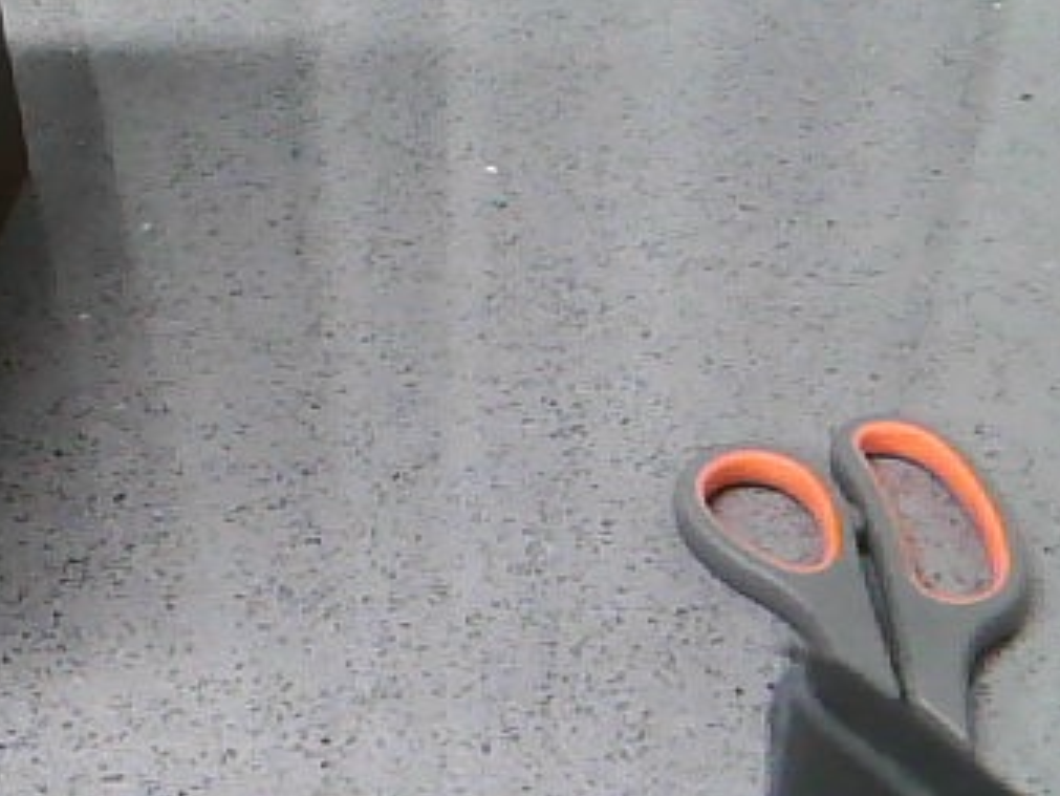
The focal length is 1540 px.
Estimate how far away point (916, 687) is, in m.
0.33
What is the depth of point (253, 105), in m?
0.56
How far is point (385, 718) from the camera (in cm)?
34.0
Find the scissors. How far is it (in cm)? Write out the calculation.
Location: (863, 602)
Edges: (719, 450), (1017, 627)
Apparent span = √((1017 - 719)² + (627 - 450)²) = 347 px
True span ≈ 7.9 cm
Depth = focal length · true span / apparent span = 1540 · 7.9 / 347 = 35.1 cm
